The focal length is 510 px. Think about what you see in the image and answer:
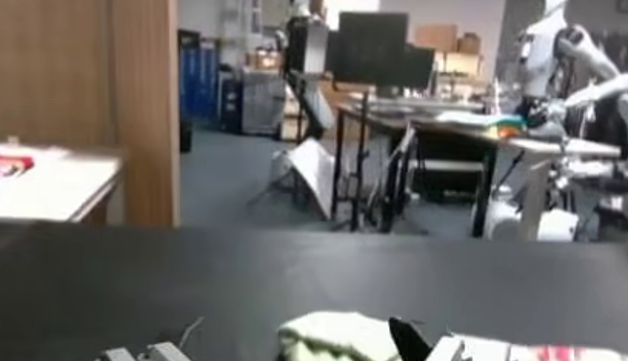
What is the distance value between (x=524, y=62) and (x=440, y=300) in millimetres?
2633

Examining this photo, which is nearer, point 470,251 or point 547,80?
point 470,251

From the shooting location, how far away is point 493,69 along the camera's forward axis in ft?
26.775

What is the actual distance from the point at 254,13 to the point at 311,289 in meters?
7.655

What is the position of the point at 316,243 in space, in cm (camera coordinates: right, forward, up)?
(0.2, 66.5, -8.4)

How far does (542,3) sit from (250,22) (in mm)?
5519

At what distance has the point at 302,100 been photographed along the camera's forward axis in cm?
393.9

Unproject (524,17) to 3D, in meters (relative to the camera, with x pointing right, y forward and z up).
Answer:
(3.154, 8.001, 2.448)

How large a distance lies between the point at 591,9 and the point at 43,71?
27.290ft

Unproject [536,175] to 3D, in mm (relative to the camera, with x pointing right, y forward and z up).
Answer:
(783, 1847, 13)

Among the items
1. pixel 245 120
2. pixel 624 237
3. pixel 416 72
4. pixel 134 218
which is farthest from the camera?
pixel 245 120

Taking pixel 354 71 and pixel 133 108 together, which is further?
pixel 354 71

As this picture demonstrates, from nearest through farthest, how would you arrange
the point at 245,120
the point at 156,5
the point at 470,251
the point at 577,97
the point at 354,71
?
the point at 470,251 → the point at 156,5 → the point at 354,71 → the point at 577,97 → the point at 245,120

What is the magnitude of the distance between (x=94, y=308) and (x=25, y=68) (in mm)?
1109

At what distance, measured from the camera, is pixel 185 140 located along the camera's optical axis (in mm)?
5139

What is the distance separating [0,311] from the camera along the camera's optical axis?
1.428ft

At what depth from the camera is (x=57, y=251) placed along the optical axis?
0.574m

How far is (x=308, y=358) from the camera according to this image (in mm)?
387

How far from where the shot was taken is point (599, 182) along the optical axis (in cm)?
169.2

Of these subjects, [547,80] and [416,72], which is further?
[416,72]

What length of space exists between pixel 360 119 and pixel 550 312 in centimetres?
205.1

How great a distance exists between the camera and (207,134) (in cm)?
623.0

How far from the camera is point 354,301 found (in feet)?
1.695
